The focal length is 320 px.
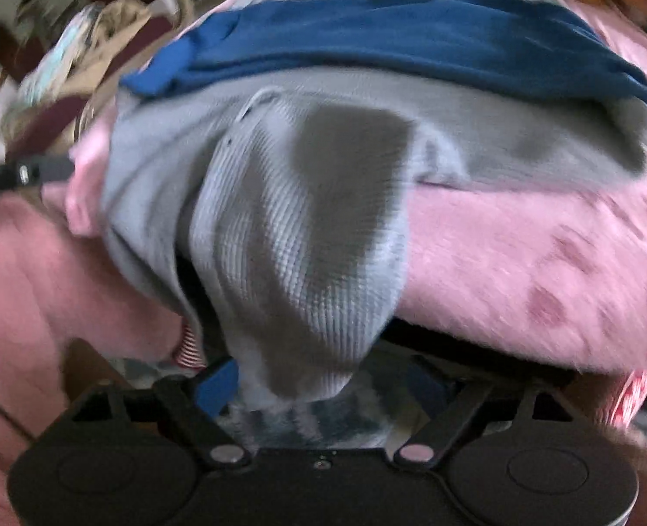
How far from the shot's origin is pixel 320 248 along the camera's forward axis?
11.3 centimetres

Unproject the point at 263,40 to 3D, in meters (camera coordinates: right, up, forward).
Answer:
(-0.049, 0.185, 0.219)

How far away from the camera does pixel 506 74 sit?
0.437ft

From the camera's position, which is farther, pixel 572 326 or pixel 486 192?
pixel 486 192

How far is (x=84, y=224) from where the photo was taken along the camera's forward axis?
0.621ft

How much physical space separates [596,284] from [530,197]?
45mm

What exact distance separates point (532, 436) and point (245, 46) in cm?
29.7

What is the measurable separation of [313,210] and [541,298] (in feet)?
0.292

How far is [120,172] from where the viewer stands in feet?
0.586

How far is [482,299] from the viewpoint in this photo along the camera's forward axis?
0.331 feet

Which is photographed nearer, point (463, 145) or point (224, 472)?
point (224, 472)

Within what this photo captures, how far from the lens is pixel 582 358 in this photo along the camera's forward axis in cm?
8.3

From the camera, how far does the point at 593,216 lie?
0.326ft

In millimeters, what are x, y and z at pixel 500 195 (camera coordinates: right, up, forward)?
(72, 29, 116)

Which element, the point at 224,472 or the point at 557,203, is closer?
the point at 224,472

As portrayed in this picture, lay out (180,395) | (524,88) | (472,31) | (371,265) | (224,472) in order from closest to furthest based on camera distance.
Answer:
1. (224,472)
2. (180,395)
3. (371,265)
4. (524,88)
5. (472,31)

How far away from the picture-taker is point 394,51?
165 millimetres

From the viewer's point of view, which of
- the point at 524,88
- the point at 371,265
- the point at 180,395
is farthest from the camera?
the point at 524,88

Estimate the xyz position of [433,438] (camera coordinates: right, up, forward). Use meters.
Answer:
(0.023, -0.037, 0.058)

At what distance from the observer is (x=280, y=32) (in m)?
0.217

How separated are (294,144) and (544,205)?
4.31 inches

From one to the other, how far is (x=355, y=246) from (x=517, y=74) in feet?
0.458
